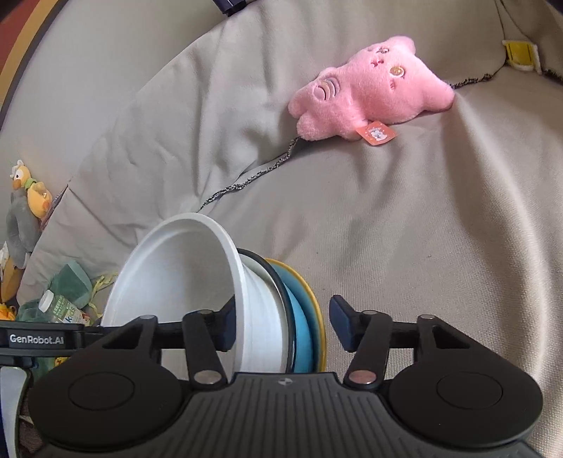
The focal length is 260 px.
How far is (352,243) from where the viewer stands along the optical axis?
0.234m

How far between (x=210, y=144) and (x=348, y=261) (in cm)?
34.4

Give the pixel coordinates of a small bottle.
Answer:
(58, 308)

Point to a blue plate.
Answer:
[301, 324]

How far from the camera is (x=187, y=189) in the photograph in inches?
19.94

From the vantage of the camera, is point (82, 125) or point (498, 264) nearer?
point (498, 264)

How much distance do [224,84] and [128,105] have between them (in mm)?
208

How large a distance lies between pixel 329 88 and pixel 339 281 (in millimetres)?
275

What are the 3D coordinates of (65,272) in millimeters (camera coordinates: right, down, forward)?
(-678, 109, 596)

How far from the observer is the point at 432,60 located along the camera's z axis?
32.5 cm

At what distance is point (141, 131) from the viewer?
42.9 centimetres

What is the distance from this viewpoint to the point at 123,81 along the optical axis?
0.547m

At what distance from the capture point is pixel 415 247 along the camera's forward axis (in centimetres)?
19.4

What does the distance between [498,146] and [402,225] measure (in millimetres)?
146

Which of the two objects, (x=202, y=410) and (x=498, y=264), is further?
(x=498, y=264)

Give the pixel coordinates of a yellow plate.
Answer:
[318,317]

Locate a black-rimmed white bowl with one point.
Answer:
(267, 299)

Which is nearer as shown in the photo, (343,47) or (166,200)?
(343,47)

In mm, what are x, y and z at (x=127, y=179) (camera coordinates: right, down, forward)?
(-345, -127, 490)

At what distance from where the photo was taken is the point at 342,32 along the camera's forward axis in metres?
0.331

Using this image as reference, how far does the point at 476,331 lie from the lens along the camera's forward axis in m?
0.127
